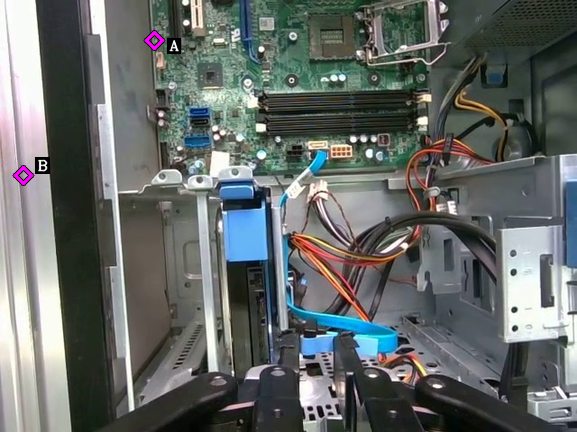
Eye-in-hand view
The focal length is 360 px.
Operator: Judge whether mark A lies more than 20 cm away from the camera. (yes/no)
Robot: Yes.
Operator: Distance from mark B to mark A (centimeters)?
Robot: About 17.1 cm, straight-line.
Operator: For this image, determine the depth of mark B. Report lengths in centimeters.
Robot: Looks like 32.2 cm.
